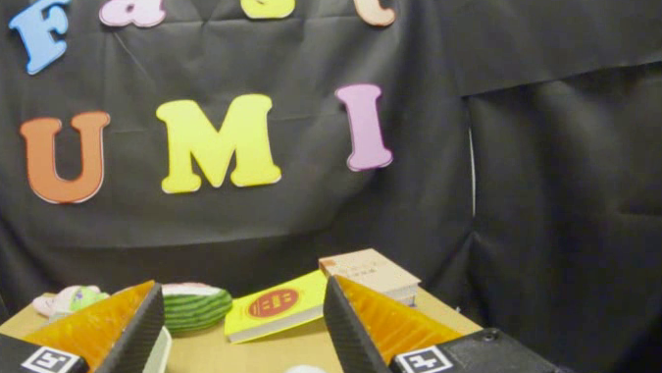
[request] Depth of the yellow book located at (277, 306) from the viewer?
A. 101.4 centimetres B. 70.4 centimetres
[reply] B
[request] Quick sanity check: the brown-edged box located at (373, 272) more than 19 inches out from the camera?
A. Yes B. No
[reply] A
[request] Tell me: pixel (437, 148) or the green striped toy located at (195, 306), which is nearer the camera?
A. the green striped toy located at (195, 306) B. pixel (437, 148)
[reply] A
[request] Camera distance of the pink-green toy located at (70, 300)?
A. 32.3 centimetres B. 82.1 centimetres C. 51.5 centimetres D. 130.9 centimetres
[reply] C
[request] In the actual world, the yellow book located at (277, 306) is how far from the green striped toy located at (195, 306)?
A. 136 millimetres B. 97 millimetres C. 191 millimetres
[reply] C
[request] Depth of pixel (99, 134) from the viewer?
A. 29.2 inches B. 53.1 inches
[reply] A
